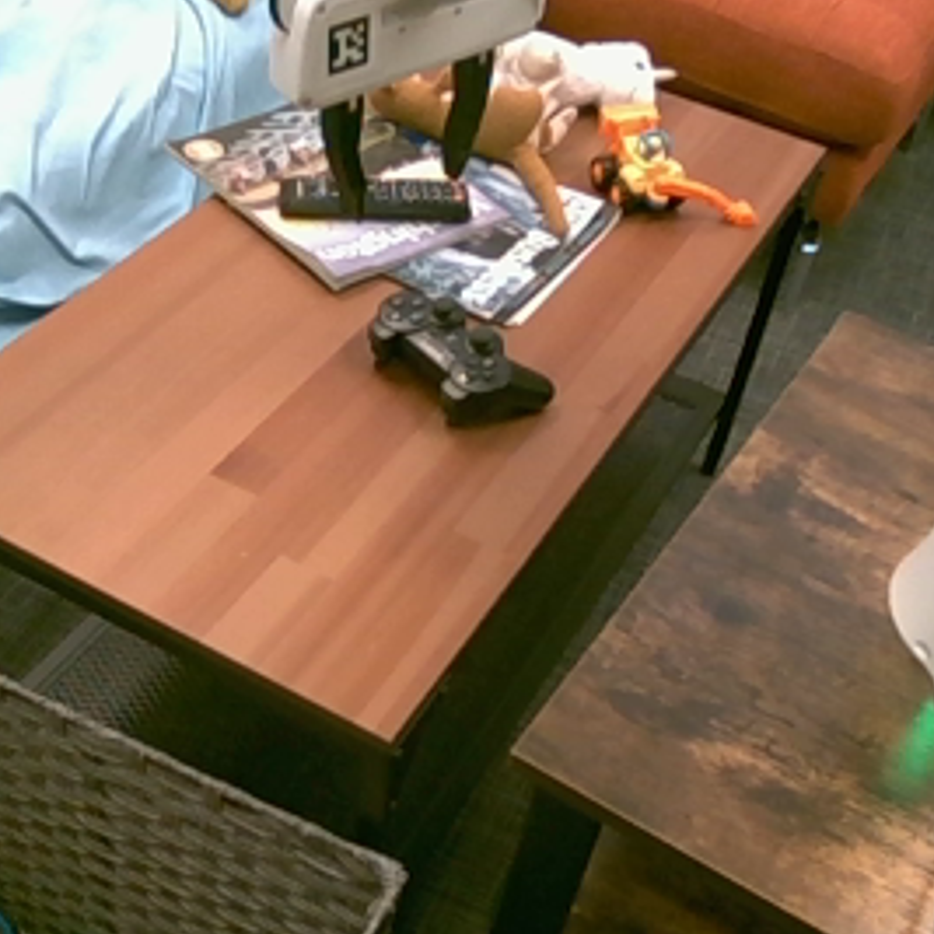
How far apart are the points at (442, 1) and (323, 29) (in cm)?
9.4
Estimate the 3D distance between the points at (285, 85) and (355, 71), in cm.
4.5
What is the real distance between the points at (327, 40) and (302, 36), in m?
0.017
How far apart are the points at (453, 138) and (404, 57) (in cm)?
10.5
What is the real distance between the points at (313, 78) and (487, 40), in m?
0.141
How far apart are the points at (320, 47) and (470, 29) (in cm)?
12.0
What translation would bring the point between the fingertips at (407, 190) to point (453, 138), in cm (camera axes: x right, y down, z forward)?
3.2, -3.6, -0.3
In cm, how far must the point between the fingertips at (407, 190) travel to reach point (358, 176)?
6.1
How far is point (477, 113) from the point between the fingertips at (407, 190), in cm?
7.1
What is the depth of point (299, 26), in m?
0.821
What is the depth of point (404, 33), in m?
0.865
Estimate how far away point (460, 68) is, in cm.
93.3
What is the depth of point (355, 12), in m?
0.832
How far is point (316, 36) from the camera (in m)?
0.825
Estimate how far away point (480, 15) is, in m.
0.895
